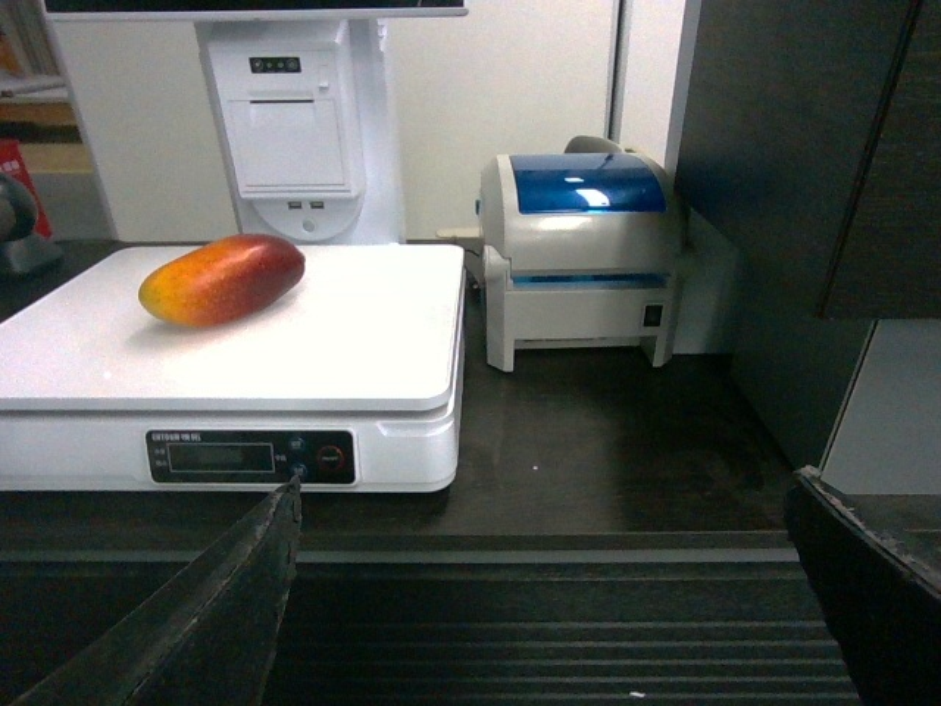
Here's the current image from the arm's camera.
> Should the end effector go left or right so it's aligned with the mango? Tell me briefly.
Left, I think.
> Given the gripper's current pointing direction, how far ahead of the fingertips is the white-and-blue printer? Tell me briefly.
40.6 centimeters from the fingertips.
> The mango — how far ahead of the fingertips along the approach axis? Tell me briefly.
32.1 centimeters in the pointing direction.
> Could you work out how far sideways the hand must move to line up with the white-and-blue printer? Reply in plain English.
6.6 centimeters to the right to line up with the white-and-blue printer.
